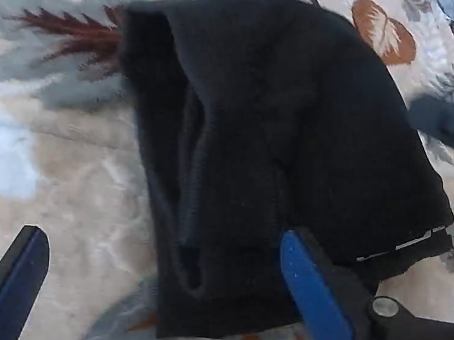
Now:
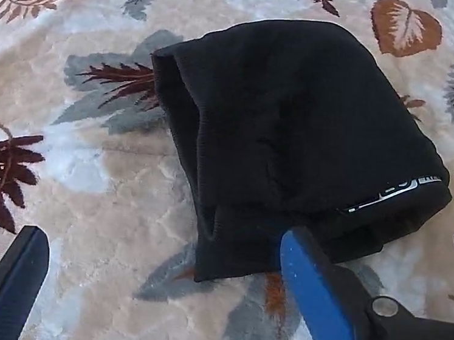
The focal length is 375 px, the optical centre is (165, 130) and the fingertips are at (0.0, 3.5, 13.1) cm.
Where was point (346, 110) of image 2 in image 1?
[363, 127]
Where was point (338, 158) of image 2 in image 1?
[353, 190]
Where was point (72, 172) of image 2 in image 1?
out of view
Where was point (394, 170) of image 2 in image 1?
[406, 212]
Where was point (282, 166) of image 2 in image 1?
[290, 190]
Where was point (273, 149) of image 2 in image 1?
[281, 166]
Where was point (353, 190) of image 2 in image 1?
[365, 233]
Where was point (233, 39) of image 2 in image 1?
[239, 12]
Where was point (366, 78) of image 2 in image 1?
[381, 90]
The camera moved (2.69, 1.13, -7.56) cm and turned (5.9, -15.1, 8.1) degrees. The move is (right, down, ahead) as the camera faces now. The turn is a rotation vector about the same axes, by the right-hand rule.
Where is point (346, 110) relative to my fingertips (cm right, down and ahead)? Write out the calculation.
In image 1: (363, 127)
Lens distortion: large, but it mostly cancels out here
Without the rotation = (363, 127) rotated by (-5.9, 15.1, -8.1) degrees = (514, 127)
Disparity in x = 514 - 346 = 168 px
Pixels from centre = 514 - 165 = 349 px
Depth = (focal length · move right - pixels from centre · move ahead) / disparity = (375 · 2.69 - 349 · (-7.56)) / 168 = (1008.75 - (-2638.44)) / 168 = 3647.19 / 168 = 21.7 cm
Right of the camera ≈ 11.4 cm
Down from the camera ≈ -1.3 cm
From the fingertips = (right, down, depth) - fingertips = (11.4, -1.3, 21.7) - (0.0, 3.5, 13.1) = (11.4, -4.8, 8.6) cm
If I closed now, would that point be between the fingertips? no
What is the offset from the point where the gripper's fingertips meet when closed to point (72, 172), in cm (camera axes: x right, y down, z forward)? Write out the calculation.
In image 1: out of view, so can't triangulate
Estimated depth ≈ 24.4 cm
Right of the camera ≈ -6.2 cm
Down from the camera ≈ 2.8 cm
From the fingertips = (right, down, depth) - fingertips = (-6.2, 2.8, 24.4) - (0.0, 3.5, 13.1) = (-6.2, -0.7, 11.3) cm
If I closed now, would that point be between the fingertips? no
